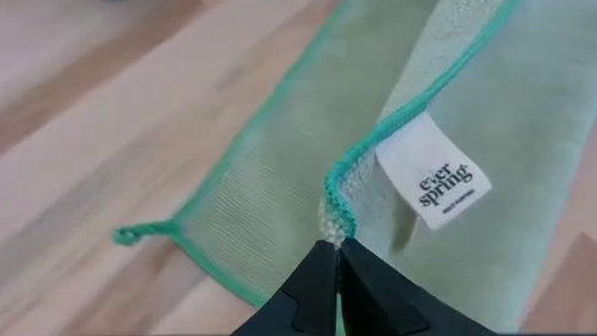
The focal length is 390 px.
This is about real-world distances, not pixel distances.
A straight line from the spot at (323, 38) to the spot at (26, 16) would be 19.6 cm long.
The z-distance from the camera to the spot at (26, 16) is 26.1 cm.
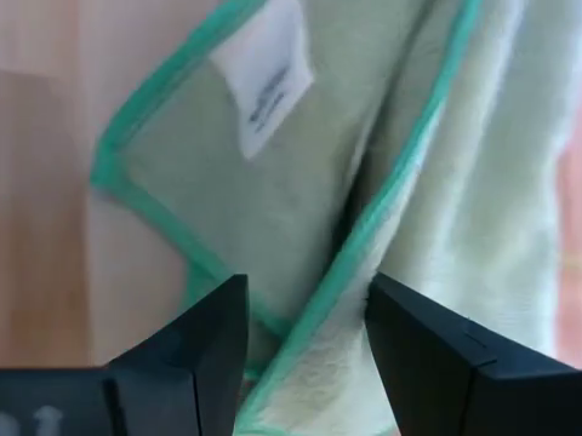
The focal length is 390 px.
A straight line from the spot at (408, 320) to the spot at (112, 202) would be 8.2 cm long.
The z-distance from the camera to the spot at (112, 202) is 10.6 cm.
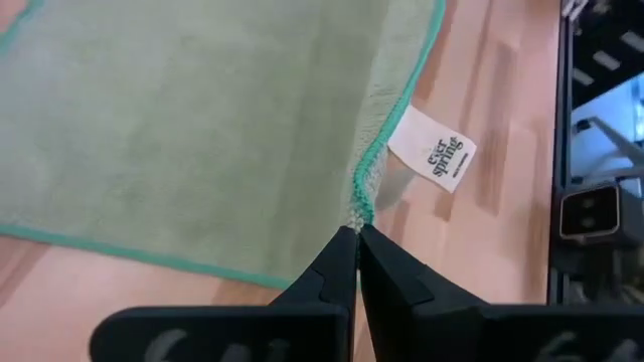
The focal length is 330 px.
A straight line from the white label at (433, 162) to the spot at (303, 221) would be 12.2 cm long.
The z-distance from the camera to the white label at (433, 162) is 26.6 cm.
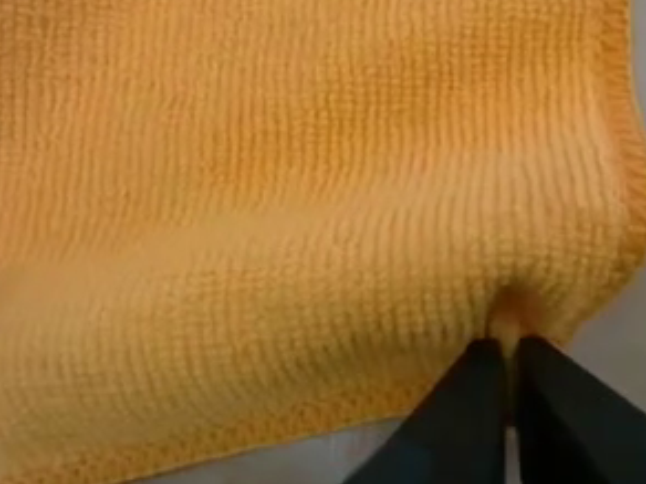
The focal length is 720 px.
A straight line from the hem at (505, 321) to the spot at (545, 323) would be 0.6 cm long.
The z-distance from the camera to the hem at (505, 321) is 10.2 cm.
